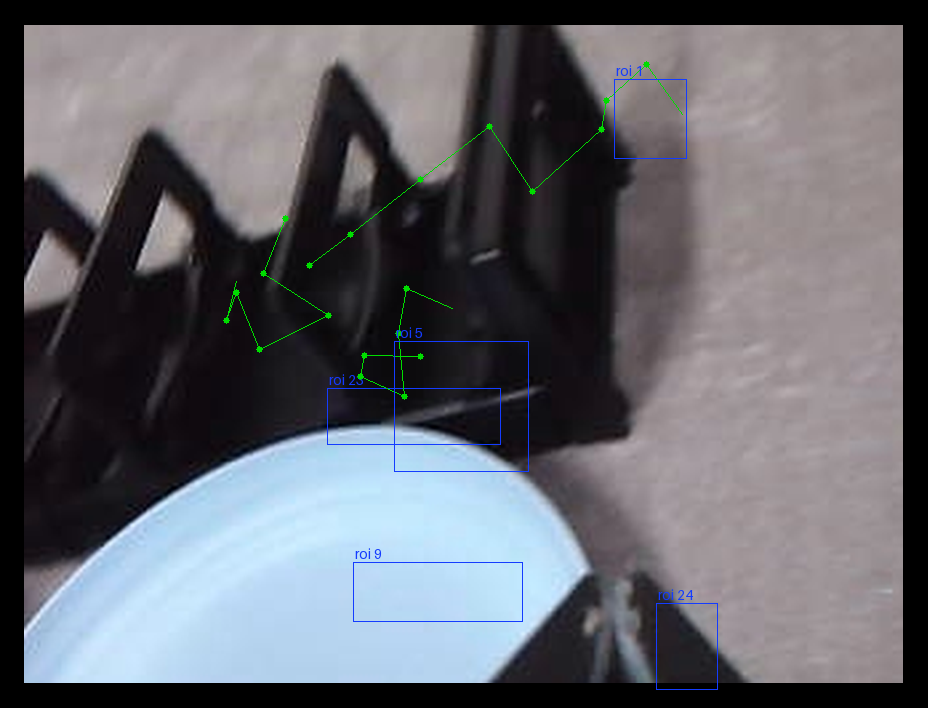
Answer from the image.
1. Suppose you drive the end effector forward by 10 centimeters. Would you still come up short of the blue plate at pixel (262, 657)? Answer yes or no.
yes
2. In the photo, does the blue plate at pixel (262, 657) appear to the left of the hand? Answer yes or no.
yes
